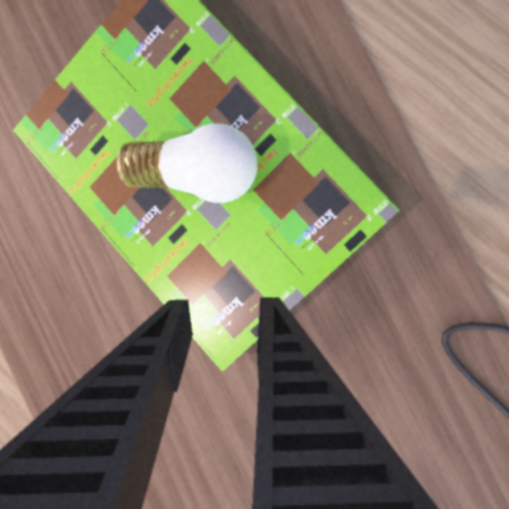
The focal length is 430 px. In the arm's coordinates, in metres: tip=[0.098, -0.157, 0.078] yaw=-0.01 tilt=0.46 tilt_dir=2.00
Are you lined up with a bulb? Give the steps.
Bulb: at (192, 163)
Going straight down, the gripper lands at: (296, 274)
Error right in the picture ≈ -0.045 m
Error up in the picture ≈ 0.060 m
Picture right, in the arm's axes = (cos(yaw), sin(yaw)) = (cos(-0.01), sin(-0.01)) = (1.000, -0.010)
Picture up, in the arm's axes = (-sin(yaw), cos(yaw)) = (0.010, 1.000)
Move = error right * picture right + error up * picture up = -0.045 * (1.000, -0.010) + 0.060 * (0.010, 1.000) = (-0.044, 0.060) m
Target = tip + move = (0.098, -0.157) + (-0.044, 0.060) = (0.054, -0.097) m
Distance to move = sqrt((-0.044)^2 + 0.060^2) = 0.074 m
Lined up (within 0.02 m)? 0.074 >= 0.02, so no
